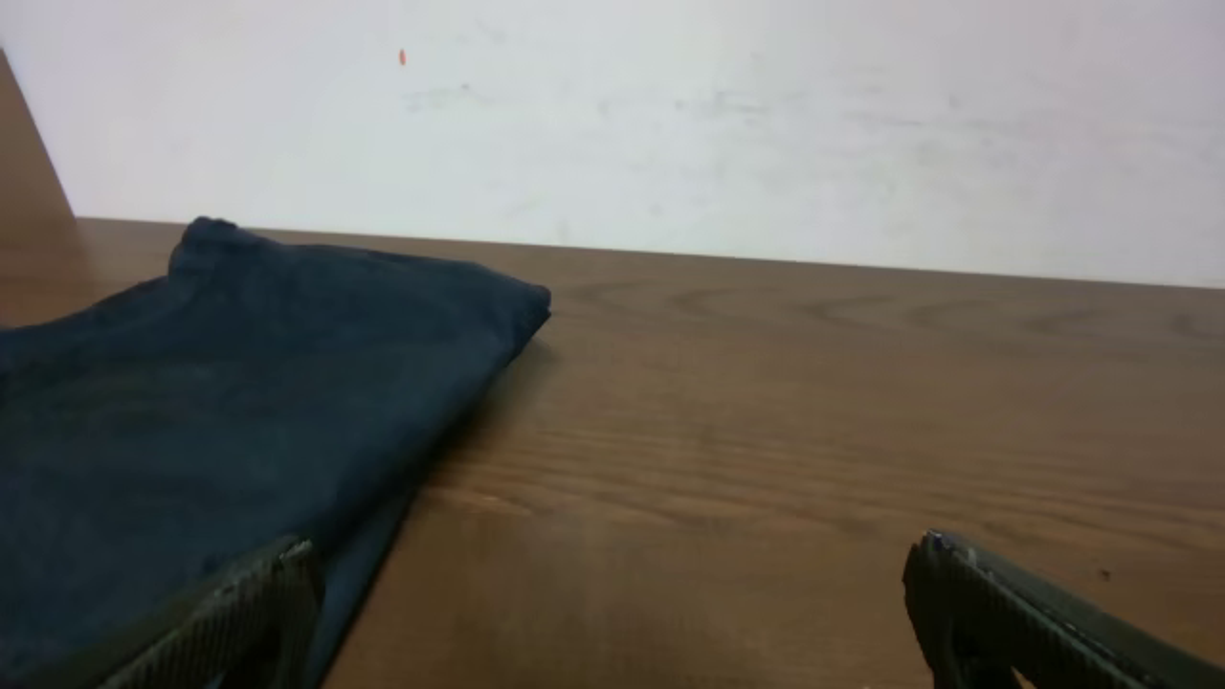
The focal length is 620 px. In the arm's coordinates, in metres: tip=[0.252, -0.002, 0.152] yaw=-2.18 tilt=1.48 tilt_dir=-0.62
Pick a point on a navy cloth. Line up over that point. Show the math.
Navy cloth: at (232, 408)
Spot straight below the gripper: below the image
Error right in the image ≈ -0.155 m
Error up in the image ≈ 0.145 m
Image right, in the arm's axes = (cos(yaw), sin(yaw)) = (cos(-2.18), sin(-2.18)) = (-0.572, -0.820)
Image up, in the arm's axes = (-sin(yaw), cos(yaw)) = (0.820, -0.572)
Move = error right · image right + error up · image up = -0.155 · (-0.572, -0.820) + 0.145 · (0.820, -0.572) = (0.208, 0.044) m
New position = tip + move = (0.252, -0.002) + (0.208, 0.044) = (0.460, 0.042) m
Length of the move = √(0.208² + 0.044²) = 0.213 m
Lined up before the move (within 0.02 m)? 0.213 ≥ 0.02, so no
